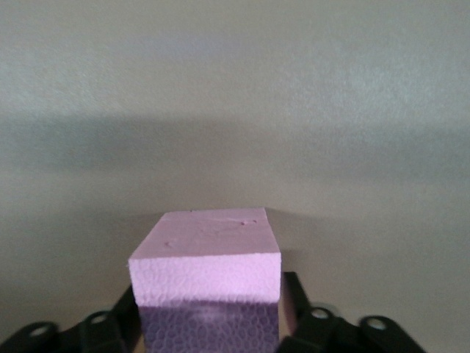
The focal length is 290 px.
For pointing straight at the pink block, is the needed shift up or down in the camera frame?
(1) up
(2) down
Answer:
1
